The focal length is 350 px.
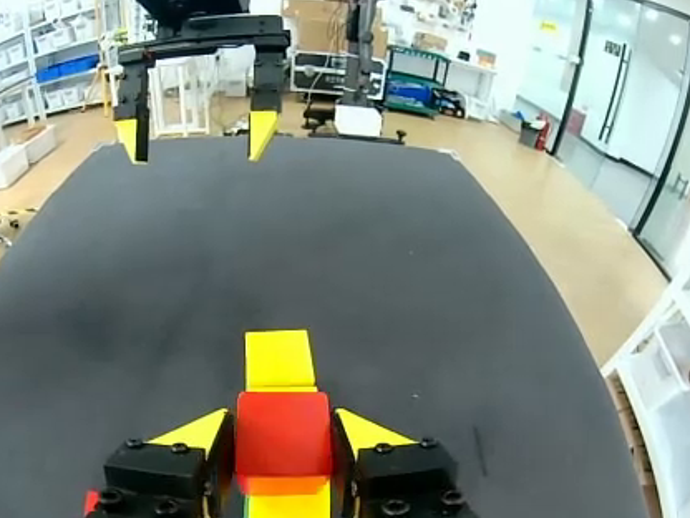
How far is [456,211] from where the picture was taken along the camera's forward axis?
0.471 m

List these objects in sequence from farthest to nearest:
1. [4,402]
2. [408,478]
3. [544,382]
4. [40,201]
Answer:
[40,201], [544,382], [4,402], [408,478]

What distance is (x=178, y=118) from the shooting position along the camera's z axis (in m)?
2.646

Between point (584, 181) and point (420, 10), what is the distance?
2.821 meters

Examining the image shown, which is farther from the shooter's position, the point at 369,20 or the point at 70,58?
the point at 70,58

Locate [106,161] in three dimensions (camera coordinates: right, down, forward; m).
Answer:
(-0.385, -0.171, 0.468)

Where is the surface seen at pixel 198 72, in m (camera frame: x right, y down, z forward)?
(-1.071, -1.482, 2.272)

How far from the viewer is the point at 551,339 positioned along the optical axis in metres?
0.313

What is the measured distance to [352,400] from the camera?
236 millimetres

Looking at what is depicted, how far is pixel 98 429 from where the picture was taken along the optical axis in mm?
176

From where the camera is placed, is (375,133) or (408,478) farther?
(375,133)

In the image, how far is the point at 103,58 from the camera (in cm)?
280.2

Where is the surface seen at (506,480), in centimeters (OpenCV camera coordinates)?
(12.5, 15.5, 19.8)

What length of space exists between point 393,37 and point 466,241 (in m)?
4.299

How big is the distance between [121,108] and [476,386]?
0.354 meters

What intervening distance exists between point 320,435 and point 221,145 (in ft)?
1.773

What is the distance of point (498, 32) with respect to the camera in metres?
3.743

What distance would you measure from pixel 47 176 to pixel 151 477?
292.6cm

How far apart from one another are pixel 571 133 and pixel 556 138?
0.770 feet

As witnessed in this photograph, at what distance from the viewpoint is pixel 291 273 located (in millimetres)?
328

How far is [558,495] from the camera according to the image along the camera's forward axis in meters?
0.187

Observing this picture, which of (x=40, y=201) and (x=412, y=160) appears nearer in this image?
(x=412, y=160)

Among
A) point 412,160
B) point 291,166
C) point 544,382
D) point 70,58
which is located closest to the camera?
point 544,382
